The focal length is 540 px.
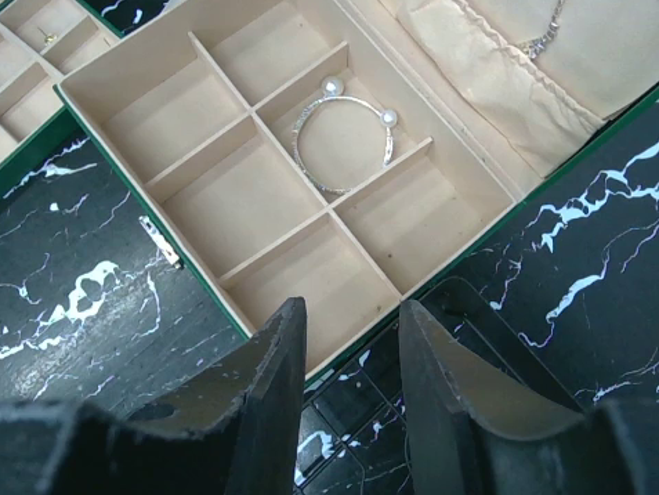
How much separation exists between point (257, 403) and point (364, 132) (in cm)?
30.9

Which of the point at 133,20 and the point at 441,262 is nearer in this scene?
the point at 441,262

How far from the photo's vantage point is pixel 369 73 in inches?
13.97

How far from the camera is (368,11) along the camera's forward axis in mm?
331

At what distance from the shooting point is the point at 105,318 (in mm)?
352

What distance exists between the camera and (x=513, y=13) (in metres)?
0.267

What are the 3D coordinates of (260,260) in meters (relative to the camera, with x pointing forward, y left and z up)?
(0.330, 0.041, -0.008)

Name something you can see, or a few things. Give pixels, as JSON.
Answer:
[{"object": "whitish bracelet", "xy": [344, 133]}]

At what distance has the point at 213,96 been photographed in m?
0.377

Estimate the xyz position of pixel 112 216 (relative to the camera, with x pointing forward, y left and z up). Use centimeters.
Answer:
(36.5, 14.4, 2.1)

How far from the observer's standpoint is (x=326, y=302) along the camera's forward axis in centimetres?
34.8

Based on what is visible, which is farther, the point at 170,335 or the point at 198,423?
the point at 170,335

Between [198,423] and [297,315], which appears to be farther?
[297,315]

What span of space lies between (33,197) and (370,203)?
22.5cm

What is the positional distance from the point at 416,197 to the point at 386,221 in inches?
1.07

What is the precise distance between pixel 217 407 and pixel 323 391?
10.75 inches

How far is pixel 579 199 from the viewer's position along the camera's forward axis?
367 mm

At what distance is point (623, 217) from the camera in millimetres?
364
